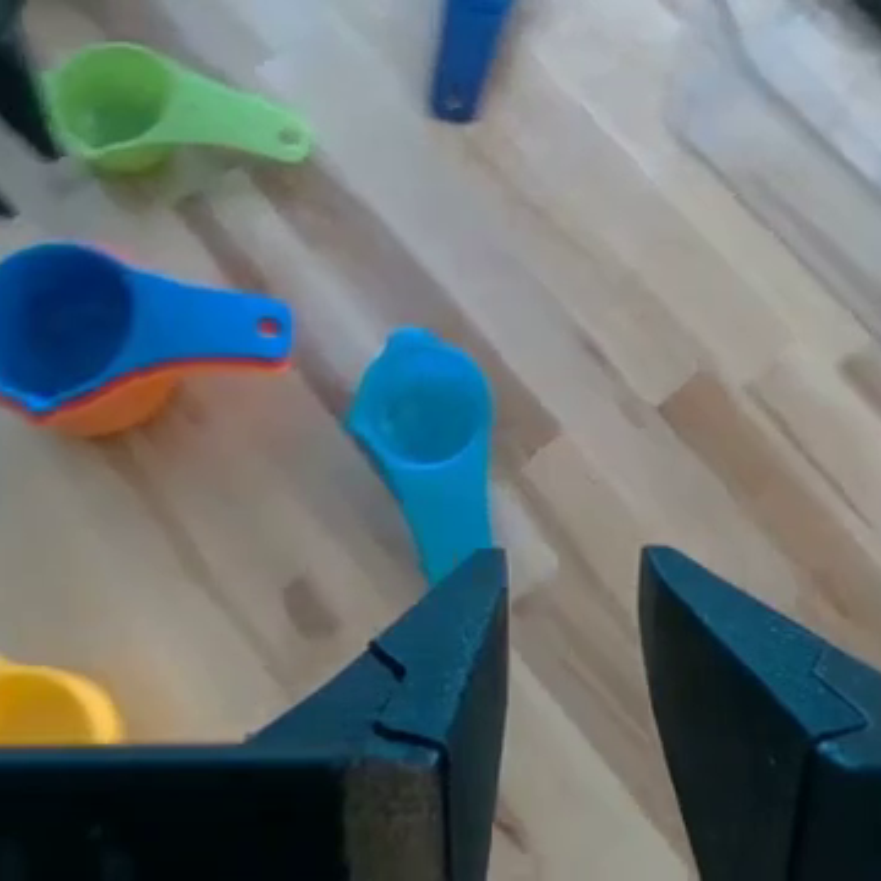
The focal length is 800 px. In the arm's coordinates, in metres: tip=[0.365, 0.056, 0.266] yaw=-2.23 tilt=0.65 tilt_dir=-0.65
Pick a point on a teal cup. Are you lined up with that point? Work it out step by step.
Teal cup: pixel (422, 419)
Spot straight below the gripper: (534, 651)
Offset right in the image ≈ -0.055 m
Offset up in the image ≈ 0.110 m
Image right, in the arm's axes = (cos(yaw), sin(yaw)) = (cos(-2.23), sin(-2.23)) = (-0.612, -0.790)
Image up, in the arm's axes = (-sin(yaw), cos(yaw)) = (0.790, -0.612)
Move = offset right · image right + offset up · image up = -0.055 · (-0.612, -0.790) + 0.110 · (0.790, -0.612) = (0.121, -0.024) m
New position = tip + move = (0.365, 0.056) + (0.121, -0.024) = (0.486, 0.032) m
Distance to move = √(0.121² + (-0.024)²) = 0.123 m
Lined up (within 0.02 m)? 0.123 ≥ 0.02, so no
